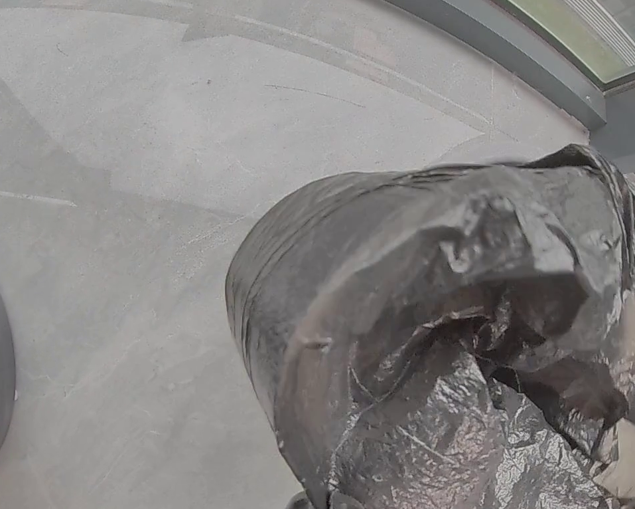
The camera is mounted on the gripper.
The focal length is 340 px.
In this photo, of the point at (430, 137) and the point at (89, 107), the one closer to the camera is the point at (89, 107).
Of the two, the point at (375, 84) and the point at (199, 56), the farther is the point at (375, 84).
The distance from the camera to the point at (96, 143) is 308mm.
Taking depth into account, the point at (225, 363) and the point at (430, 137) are 360mm apart.
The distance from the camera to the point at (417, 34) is 428mm.
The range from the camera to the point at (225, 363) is 327mm.
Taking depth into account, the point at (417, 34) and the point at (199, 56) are 287mm apart.
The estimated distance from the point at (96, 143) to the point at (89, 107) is 43mm.
